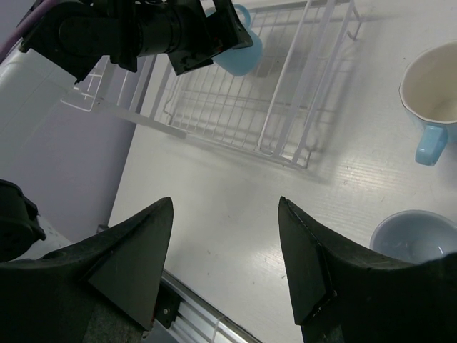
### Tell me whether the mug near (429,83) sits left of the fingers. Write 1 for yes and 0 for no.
0

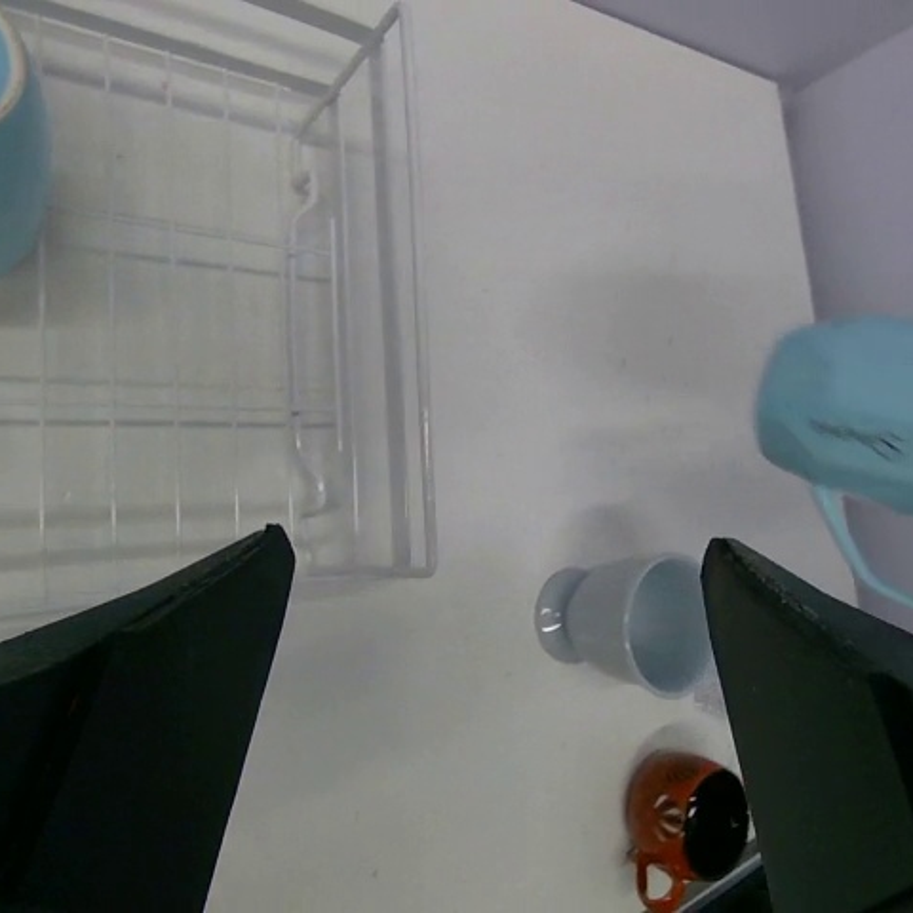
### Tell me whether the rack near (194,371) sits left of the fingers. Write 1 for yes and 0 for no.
1

